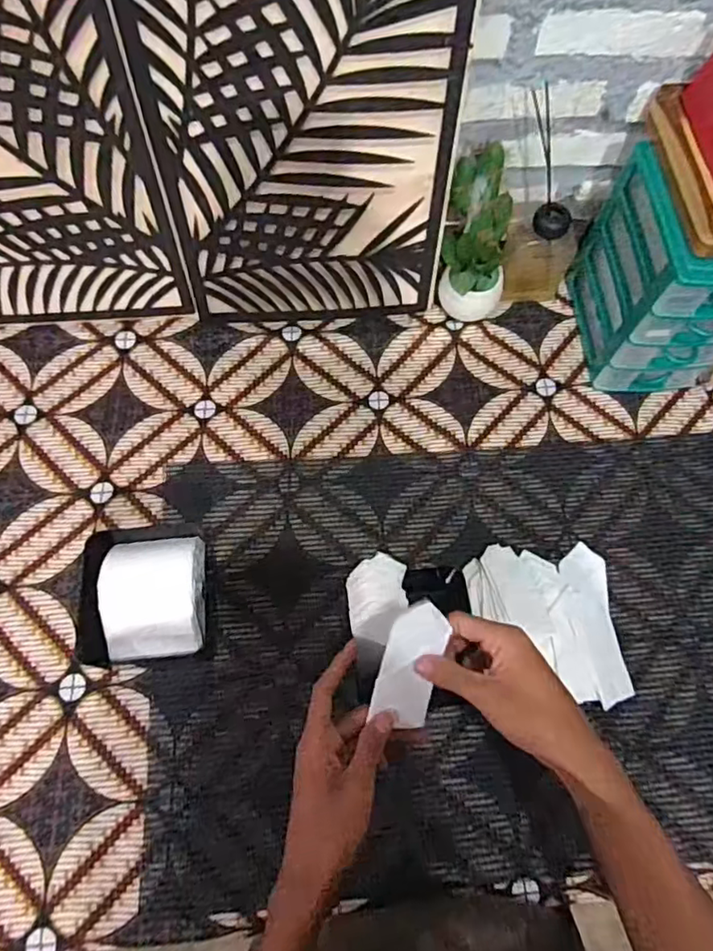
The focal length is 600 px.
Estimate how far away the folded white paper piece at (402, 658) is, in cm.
45.0
